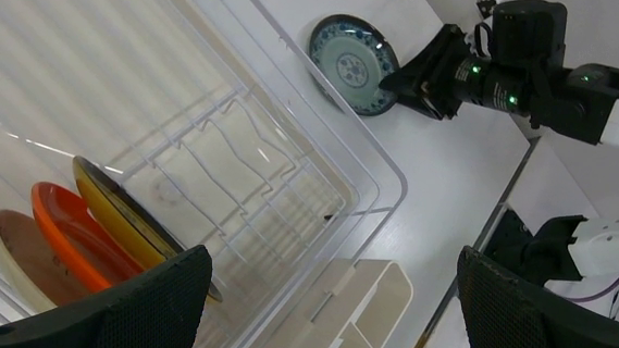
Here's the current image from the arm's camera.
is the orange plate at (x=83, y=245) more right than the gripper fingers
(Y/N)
N
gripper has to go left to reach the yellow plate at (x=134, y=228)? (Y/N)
Y
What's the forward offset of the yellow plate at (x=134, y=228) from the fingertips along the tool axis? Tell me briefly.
Still 2.8 inches.
